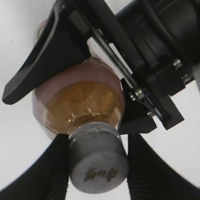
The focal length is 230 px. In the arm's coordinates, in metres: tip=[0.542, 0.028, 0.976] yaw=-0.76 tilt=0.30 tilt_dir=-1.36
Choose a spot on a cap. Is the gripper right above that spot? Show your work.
Cap: pixel (98, 161)
Spot straight below the gripper: (99, 152)
Gap right in the image ≈ -0.005 m
Gap up in the image ≈ 0.009 m, after correcting for the viewing angle (in raw pixels, the point is below the landing spot)
Image right, in the arm's axes = (cos(yaw), sin(yaw)) = (cos(-0.76), sin(-0.76)) = (0.725, -0.689)
Image up, in the arm's axes = (-sin(yaw), cos(yaw)) = (0.689, 0.725)
Move = gap right × image right + gap up × image up = -0.005 × (0.725, -0.689) + 0.009 × (0.689, 0.725) = (0.003, 0.010) m
Goal = tip + move = (0.542, 0.028) + (0.003, 0.010) = (0.545, 0.038) m
Distance to move = √(0.003² + 0.010²) = 0.010 m
Lined up (within 0.02 m)? 0.010 < 0.02, so yes
